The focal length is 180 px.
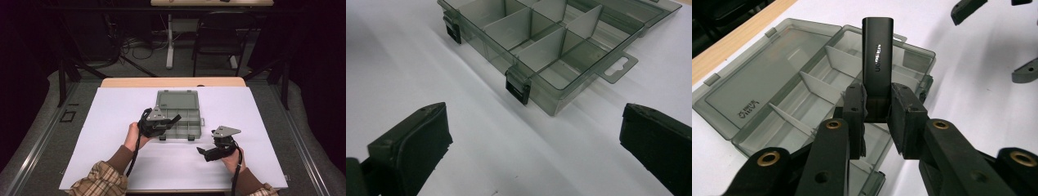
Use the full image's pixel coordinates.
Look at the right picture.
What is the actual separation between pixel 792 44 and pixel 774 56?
0.04m

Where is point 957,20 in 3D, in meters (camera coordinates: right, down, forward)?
(0.110, -0.092, 0.210)

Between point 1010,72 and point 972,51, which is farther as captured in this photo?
point 972,51

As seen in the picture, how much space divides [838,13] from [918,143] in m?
0.32

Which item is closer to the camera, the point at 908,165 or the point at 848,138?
the point at 848,138

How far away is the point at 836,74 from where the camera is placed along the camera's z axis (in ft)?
0.83

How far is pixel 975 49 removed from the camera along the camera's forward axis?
259 millimetres

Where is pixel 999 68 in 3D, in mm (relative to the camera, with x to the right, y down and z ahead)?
(182, -40, 238)

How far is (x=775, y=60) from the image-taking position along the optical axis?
28.0cm

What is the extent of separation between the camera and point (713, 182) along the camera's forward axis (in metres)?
0.19

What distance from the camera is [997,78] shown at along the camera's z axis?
229 millimetres

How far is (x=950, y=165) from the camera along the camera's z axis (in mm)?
52

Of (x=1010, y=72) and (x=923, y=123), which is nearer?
(x=923, y=123)

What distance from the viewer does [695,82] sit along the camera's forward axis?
0.983 feet

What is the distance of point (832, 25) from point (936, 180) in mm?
260

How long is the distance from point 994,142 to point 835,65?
21.0cm

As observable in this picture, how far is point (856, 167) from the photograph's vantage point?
0.591ft

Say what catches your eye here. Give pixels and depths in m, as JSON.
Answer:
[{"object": "open compartment box", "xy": [777, 77], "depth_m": 0.260}]
